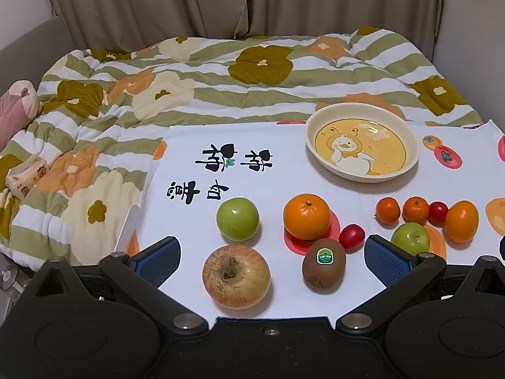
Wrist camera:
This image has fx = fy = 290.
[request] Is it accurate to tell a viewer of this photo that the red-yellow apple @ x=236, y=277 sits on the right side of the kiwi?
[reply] no
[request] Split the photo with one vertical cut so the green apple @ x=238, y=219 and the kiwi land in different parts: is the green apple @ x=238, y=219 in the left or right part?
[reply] left
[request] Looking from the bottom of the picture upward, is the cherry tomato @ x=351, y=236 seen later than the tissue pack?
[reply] no
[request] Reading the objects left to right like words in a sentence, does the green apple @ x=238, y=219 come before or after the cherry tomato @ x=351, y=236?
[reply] before
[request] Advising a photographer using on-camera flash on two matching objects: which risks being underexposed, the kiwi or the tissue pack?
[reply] the tissue pack
